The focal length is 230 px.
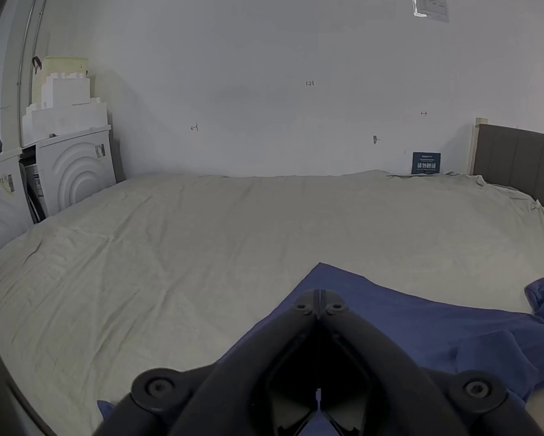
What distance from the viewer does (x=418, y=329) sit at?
0.280 m

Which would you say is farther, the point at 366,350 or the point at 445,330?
the point at 445,330

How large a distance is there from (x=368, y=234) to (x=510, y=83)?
4.687 feet

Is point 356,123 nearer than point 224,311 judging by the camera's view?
No

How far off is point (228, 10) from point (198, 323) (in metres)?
1.360

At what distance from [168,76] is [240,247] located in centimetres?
116.0

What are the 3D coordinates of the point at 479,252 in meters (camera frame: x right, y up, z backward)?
(0.473, -0.098, -0.389)

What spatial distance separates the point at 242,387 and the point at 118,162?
5.706 ft

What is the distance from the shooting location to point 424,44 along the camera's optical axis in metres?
0.772

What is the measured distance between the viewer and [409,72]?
0.862 metres

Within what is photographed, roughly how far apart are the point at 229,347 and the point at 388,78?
1231 millimetres

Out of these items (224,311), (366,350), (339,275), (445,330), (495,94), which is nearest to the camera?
(366,350)

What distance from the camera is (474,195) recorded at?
649 millimetres

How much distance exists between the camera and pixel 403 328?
0.289 metres

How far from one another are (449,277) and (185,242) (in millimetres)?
607

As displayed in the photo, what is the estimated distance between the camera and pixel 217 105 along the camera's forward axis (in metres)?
1.129

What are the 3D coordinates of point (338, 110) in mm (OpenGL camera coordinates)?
(315, 529, -1029)

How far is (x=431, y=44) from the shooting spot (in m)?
0.761

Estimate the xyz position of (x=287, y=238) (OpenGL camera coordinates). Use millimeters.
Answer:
(37, -49, -569)

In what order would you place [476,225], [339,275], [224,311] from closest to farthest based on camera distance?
[224,311] < [339,275] < [476,225]

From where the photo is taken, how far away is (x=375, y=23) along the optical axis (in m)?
0.791

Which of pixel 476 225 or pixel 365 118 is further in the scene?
pixel 365 118

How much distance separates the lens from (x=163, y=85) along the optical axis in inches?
44.42
